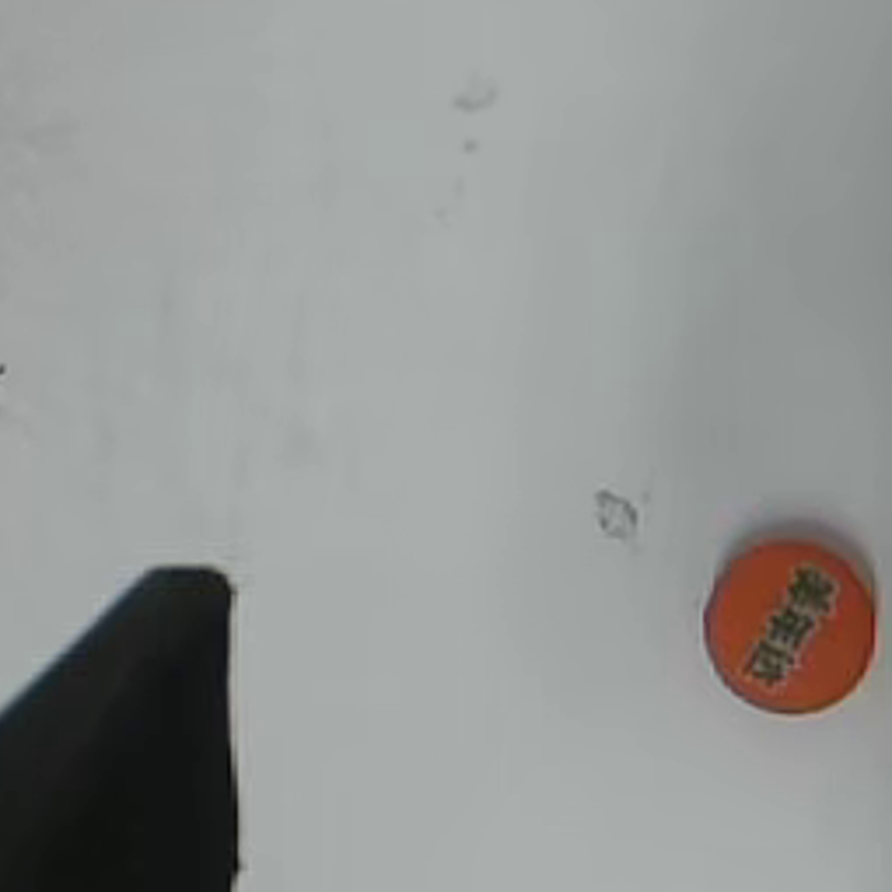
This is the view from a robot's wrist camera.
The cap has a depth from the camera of 285 mm.
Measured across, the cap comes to 28 mm.
